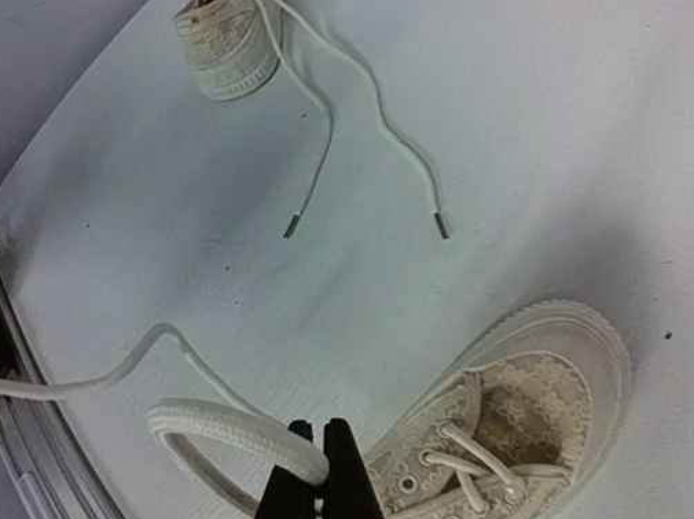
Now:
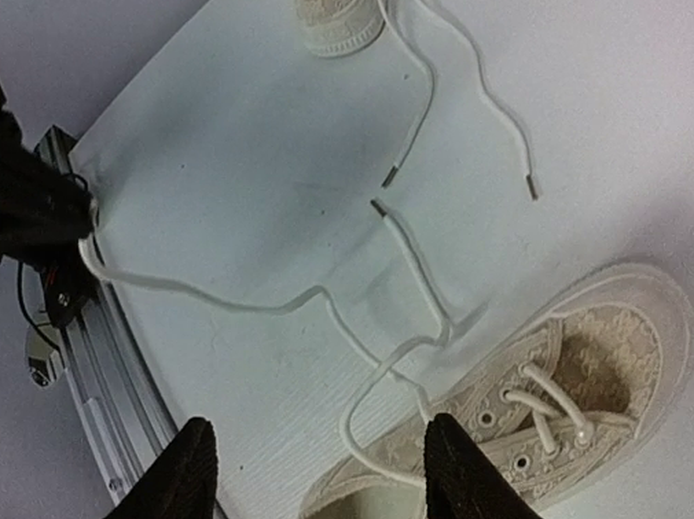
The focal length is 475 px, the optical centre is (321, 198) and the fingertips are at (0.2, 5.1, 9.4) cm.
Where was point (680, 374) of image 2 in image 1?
[615, 411]
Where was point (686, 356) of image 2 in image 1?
[619, 394]
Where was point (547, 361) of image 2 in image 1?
[467, 419]
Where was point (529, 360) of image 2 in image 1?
[448, 419]
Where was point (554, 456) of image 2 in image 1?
[485, 514]
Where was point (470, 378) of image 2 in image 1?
[386, 442]
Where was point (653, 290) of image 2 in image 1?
[577, 331]
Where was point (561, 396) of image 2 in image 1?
[484, 454]
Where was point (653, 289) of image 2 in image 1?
[577, 330]
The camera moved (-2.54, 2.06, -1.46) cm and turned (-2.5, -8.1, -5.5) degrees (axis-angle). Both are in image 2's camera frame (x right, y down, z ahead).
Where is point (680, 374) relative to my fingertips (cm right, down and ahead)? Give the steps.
Match in image 1: (615, 411)
Lens distortion: too large to triangulate
Depth: about 17.0 cm
Right of the camera: about 17.1 cm
Down from the camera: about 8.4 cm
Offset = (right, down, depth) - fingertips = (17.1, 8.4, 17.0) - (0.2, 5.1, 9.4) = (16.9, 3.3, 7.6) cm
Would closing now pinch that exact spot? no
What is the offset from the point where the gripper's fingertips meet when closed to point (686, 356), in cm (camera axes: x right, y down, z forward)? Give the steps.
Match in image 1: (619, 394)
Lens distortion: too large to triangulate
Depth: about 17.1 cm
Right of the camera: about 17.4 cm
Down from the camera: about 7.5 cm
Offset = (right, down, depth) - fingertips = (17.4, 7.5, 17.1) - (0.2, 5.1, 9.4) = (17.2, 2.4, 7.7) cm
Would closing now pinch that exact spot? no
